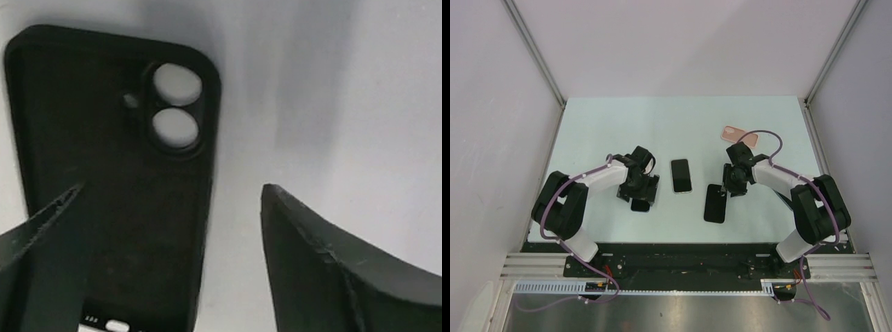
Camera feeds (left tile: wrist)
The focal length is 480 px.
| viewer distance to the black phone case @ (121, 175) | 18.5 centimetres |
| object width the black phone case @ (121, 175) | 7.9 centimetres |
